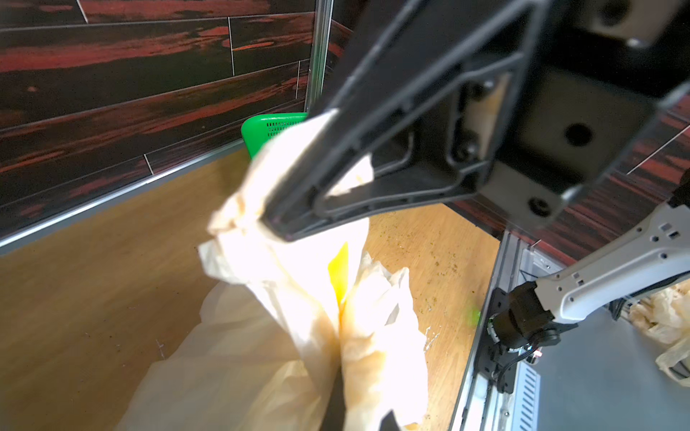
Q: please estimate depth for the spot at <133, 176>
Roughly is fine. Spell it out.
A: fifty centimetres
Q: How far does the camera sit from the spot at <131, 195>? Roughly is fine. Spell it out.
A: forty-eight centimetres
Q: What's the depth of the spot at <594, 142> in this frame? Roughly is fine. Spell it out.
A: seven centimetres
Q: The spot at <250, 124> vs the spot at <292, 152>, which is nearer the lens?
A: the spot at <292, 152>
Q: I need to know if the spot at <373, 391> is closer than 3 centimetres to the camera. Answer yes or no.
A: no
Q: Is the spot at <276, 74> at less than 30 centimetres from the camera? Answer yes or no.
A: no
